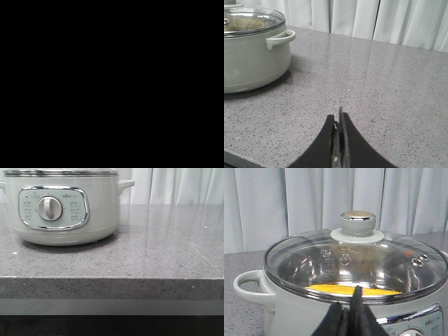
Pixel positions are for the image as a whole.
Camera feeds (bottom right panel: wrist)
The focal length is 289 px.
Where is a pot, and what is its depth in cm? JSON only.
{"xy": [311, 318], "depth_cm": 29.8}
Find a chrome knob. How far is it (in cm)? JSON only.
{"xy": [357, 218], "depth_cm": 35.8}
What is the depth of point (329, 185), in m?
0.78
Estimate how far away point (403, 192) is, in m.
0.87
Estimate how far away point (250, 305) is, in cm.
53.0
